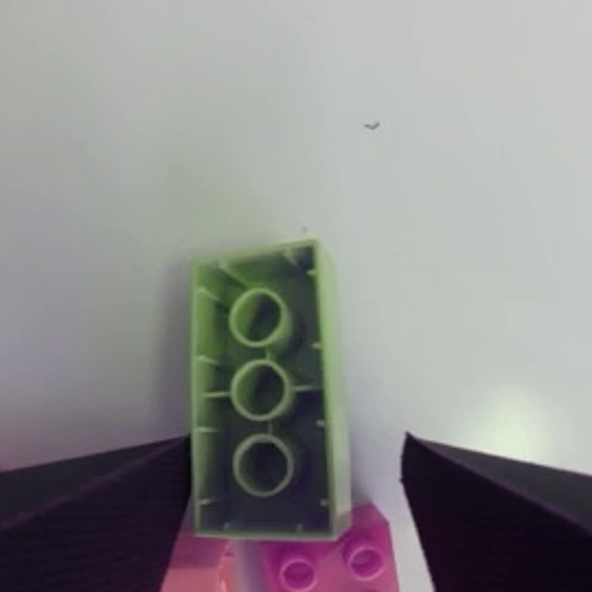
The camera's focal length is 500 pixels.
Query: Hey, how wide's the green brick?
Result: about 1.3 in
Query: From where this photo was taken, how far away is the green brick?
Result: about 4.3 in
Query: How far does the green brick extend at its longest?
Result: about 2.6 in
